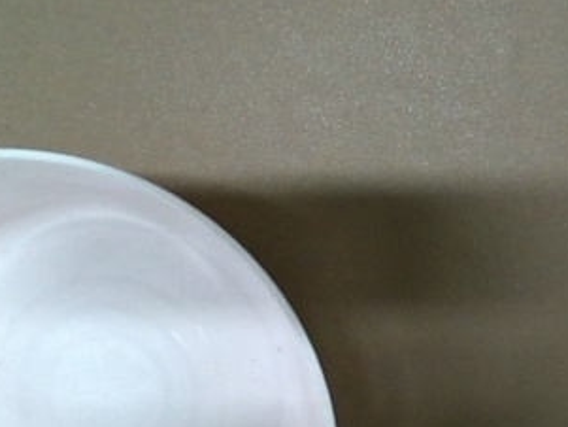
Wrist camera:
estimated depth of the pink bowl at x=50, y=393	0.185 meters
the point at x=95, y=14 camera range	0.180 meters
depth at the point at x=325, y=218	0.176 meters
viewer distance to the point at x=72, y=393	0.185 meters
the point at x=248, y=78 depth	0.176 meters
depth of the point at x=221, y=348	0.178 meters
